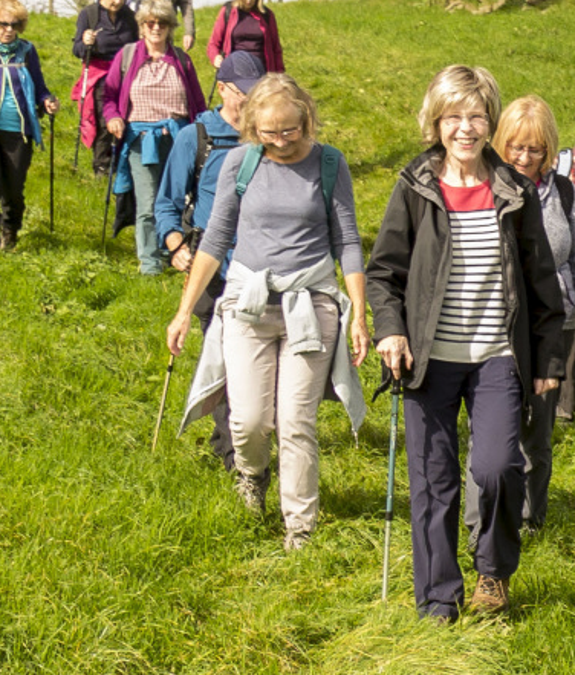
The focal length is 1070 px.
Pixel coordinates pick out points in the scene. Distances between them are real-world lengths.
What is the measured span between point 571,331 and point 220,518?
2276mm

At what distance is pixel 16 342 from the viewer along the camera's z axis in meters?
7.53

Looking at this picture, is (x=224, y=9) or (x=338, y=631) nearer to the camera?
(x=338, y=631)

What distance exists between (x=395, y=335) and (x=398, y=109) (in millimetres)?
12658

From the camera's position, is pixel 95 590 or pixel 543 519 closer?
pixel 95 590

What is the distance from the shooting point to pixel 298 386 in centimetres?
512

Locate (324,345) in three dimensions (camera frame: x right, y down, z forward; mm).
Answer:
(179, 36, 5138)

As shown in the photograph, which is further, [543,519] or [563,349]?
[543,519]

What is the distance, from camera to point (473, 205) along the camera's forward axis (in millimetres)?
4276

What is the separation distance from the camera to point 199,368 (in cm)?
534

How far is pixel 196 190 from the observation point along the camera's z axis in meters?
6.06

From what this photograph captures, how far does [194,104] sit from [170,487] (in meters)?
4.54

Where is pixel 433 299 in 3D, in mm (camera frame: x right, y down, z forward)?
(575, -151, 4235)

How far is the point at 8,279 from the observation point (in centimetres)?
887

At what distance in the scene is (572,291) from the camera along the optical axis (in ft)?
18.7

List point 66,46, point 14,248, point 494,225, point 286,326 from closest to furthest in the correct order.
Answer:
1. point 494,225
2. point 286,326
3. point 14,248
4. point 66,46

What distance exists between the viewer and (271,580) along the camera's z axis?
485 cm

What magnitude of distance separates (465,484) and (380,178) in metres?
8.41

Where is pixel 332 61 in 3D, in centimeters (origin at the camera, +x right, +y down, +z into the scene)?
(79, -480, 1871)

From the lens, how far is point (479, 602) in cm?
438

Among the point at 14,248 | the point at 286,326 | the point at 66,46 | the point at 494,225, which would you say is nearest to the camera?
the point at 494,225

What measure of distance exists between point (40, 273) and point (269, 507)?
4.11 m

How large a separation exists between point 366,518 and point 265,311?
136 centimetres
